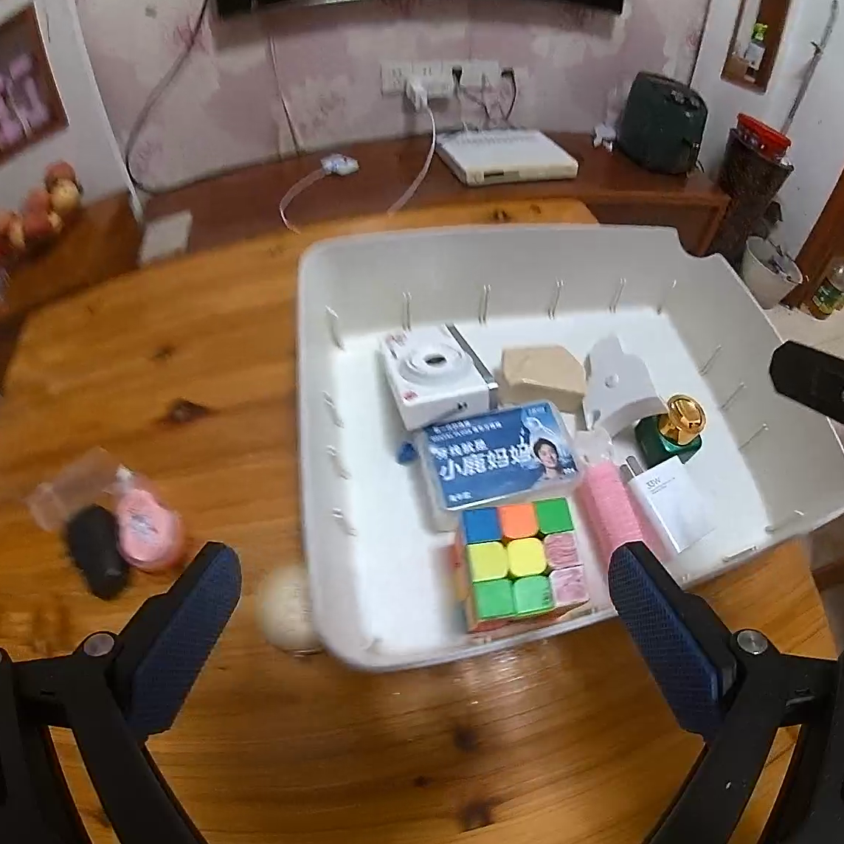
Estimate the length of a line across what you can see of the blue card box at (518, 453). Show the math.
Real size ≈ 8.6 cm
Edges: (426, 471), (572, 444)
Size in the image = √((572 - 426)² + (471 - 444)²) = 148 px
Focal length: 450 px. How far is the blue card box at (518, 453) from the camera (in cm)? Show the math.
Distance from the camera = focal length × real size / size in the image = 450 × 8.6 / 148 = 26.1 cm
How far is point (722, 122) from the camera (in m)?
1.095
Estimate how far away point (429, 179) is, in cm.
98.5
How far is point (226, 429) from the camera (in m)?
0.296
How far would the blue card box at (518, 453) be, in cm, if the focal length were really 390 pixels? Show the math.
Distance from the camera = focal length × real size / size in the image = 390 × 8.6 / 148 = 22.7 cm
